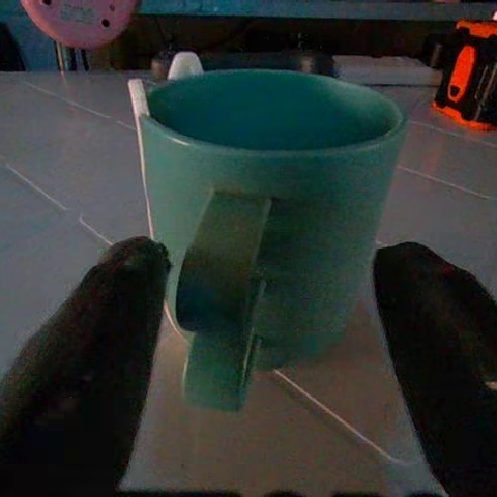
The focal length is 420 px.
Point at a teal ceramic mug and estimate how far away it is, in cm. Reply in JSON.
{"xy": [268, 165], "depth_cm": 8.7}
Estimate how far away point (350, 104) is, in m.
0.142
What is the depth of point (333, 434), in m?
0.129
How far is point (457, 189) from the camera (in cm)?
29.0
